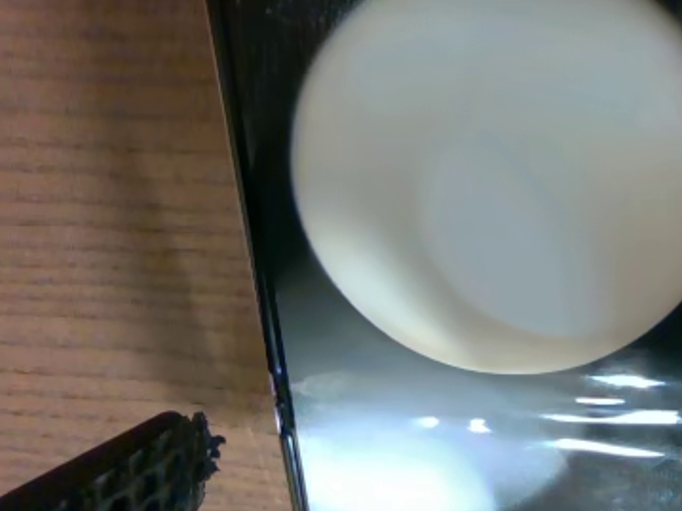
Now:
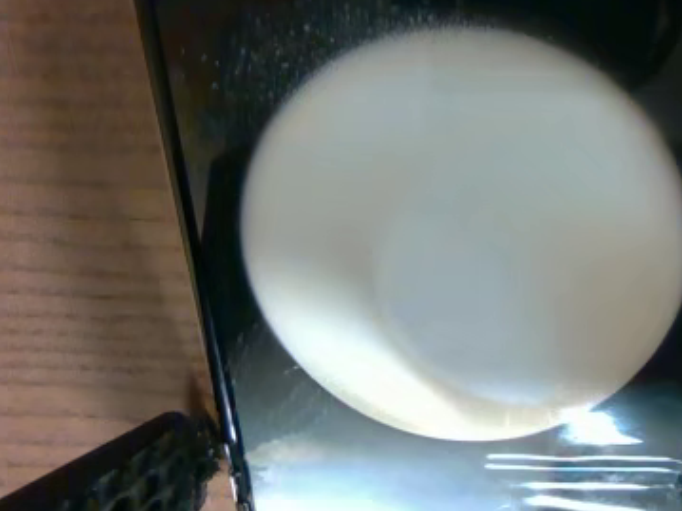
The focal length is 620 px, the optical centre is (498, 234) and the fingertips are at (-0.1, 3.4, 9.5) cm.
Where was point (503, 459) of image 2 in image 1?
[540, 396]
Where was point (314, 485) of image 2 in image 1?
[357, 420]
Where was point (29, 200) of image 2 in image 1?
[88, 133]
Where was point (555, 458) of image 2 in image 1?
[591, 397]
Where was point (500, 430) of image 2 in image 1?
[538, 364]
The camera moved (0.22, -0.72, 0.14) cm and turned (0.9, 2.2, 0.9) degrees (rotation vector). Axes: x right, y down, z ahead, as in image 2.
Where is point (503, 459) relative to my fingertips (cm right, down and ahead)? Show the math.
Same point in image 1: (540, 396)
Lens distortion: small
Corrected for the turn = (540, 396) rotated by (-0.9, -2.2, -0.9) degrees = (519, 406)
Disparity in y = 406 - 459 = -53 px
Pixels from centre = 406 - 234 = 172 px
Depth = (focal length * move down - pixels from centre * move ahead) / disparity = (620 * (-0.72) - 172 * 0.14) / (-53) = (-446.4 - 24.08) / (-53) = -470.48 / (-53) = 8.9 cm
Right of the camera = (x - centre x) * depth / focal length = (503 - 498) * 8.9 / 620 = 0.1 cm
Down from the camera = (y - centre y) * depth / focal length = (459 - 234) * 8.9 / 620 = 3.2 cm
Offset = (right, down, depth) - fingertips = (0.1, 3.2, 8.9) - (-0.1, 3.4, 9.5) = (0.2, -0.2, -0.6) cm
If I closed now, would that point be between the fingertips? yes
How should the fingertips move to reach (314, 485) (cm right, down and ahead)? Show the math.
Same point in image 1: (357, 420)
Lens distortion: small
Corrected for the turn = (357, 420) rotated by (-0.9, -2.2, -0.9) degrees = (334, 435)
Disparity in y = 435 - 485 = -50 px
Pixels from centre = 435 - 234 = 201 px
Depth = (focal length * move down - pixels from centre * move ahead) / disparity = (620 * (-0.72) - 201 * 0.14) / (-50) = (-446.4 - 28.14) / (-50) = -474.54 / (-50) = 9.5 cm
Right of the camera = (x - centre x) * depth / focal length = (314 - 498) * 9.5 / 620 = -2.8 cm
Down from the camera = (y - centre y) * depth / focal length = (485 - 234) * 9.5 / 620 = 3.8 cm
Offset = (right, down, depth) - fingertips = (-2.8, 3.8, 9.5) - (-0.1, 3.4, 9.5) = (-2.7, 0.4, 0.0) cm
If I closed now, would that point be between the fingertips? maybe
